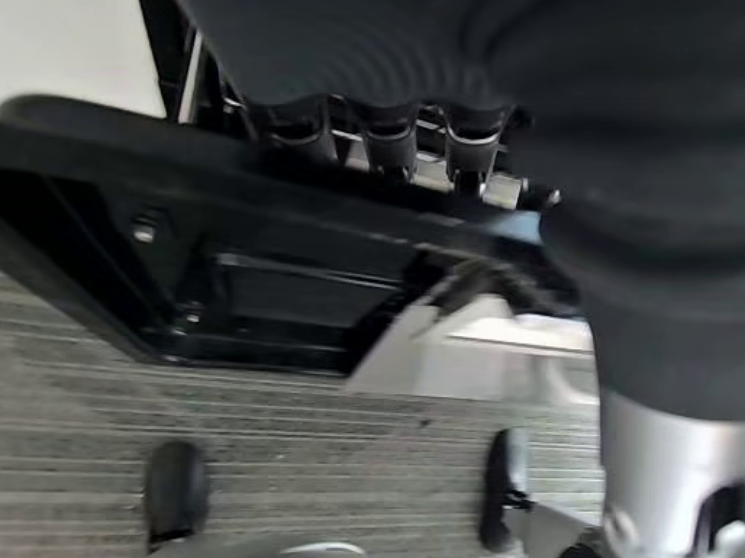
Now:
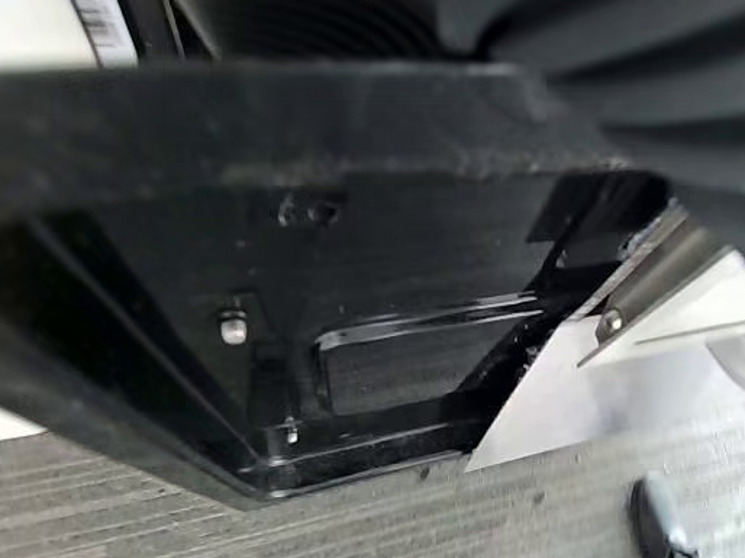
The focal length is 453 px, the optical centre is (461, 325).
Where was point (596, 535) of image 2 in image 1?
[461, 466]
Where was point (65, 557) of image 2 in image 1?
out of view
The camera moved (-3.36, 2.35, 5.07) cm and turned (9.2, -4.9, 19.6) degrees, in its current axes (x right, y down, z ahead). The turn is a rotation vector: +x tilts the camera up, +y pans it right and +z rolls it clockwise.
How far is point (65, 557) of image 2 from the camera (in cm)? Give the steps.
Match in image 1: out of view, so can't triangulate
Depth ≈ 51.8 cm
